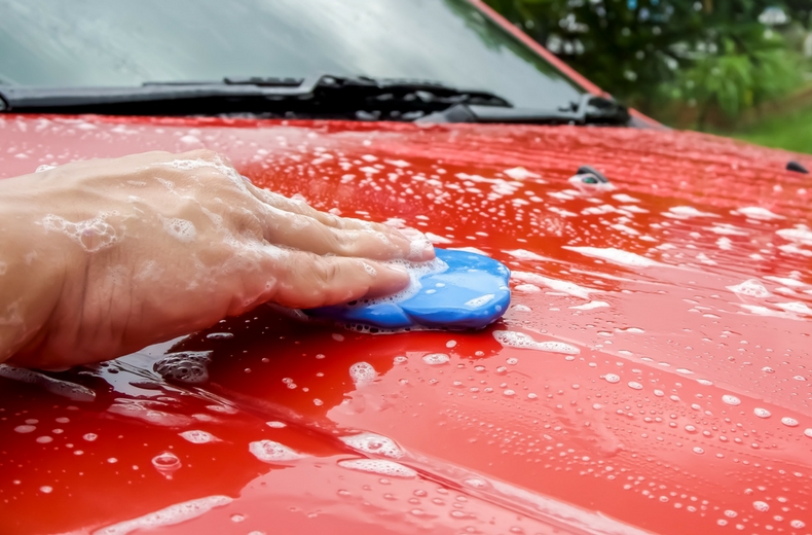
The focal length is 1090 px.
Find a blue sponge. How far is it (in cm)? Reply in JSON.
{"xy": [436, 296], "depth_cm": 52.2}
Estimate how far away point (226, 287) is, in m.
0.475
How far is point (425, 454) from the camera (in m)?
0.433
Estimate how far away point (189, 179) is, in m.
0.494
